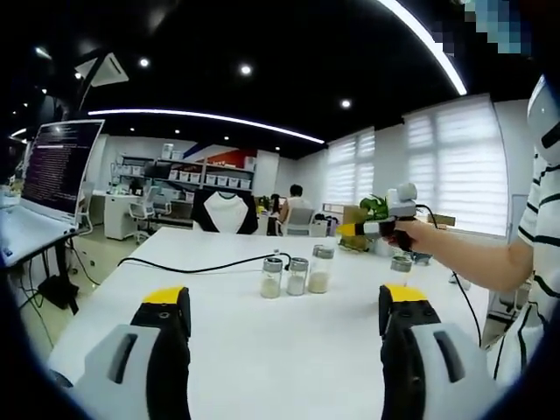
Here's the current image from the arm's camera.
(1) Give me the direct distance from point (151,199) to point (329,241). Give it in feet.
Solution: 9.9
(2) Give me the direct distance from point (264,289) to point (253,204). Give it in feet.
Solution: 3.2
(3) Give me the direct distance from point (363,129) to point (337,95). Give it in feet.
Solution: 3.4
(4) Distance of point (253,204) from the lens? Give it in feet.
Solution: 4.3
(5) Can you tell me which is farther away, point (329,241) or point (151,199)?
Solution: point (151,199)
(6) Please tell me whether point (264,289) or point (337,95) is farther from the camera.
Solution: point (337,95)
(7) Is point (383,181) farther from the camera than point (363,129), or is it the other way around?
Solution: point (363,129)
